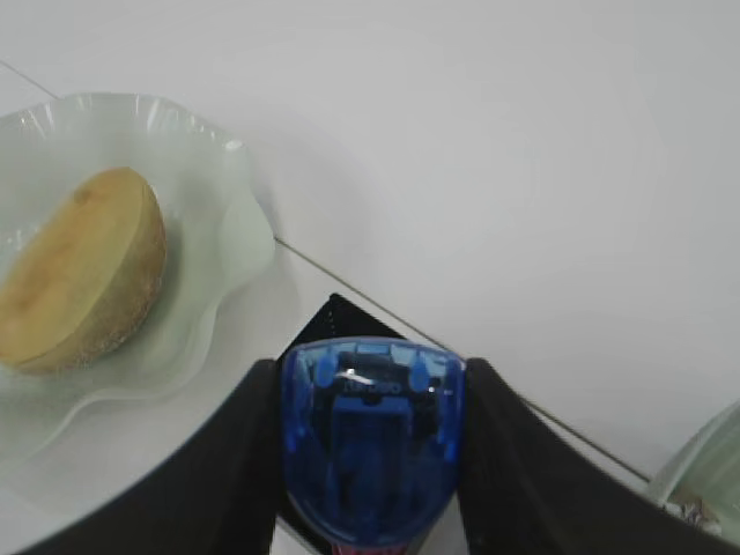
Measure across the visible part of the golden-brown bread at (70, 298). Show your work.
Real size: about 11.3 cm
Opposite edges: (12, 366), (156, 201)
Apparent size = sqrt((156 - 12)^2 + (366 - 201)^2) = 219 px
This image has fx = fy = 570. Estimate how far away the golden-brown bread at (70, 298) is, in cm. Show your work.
Depth = focal length * real size / apparent size = 570 * 11.3 / 219 = 29.4 cm
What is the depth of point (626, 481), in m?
0.278
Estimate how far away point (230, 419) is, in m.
0.091
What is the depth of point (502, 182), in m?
0.389
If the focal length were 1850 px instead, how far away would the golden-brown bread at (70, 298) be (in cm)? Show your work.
Depth = focal length * real size / apparent size = 1850 * 11.3 / 219 = 95.5 cm
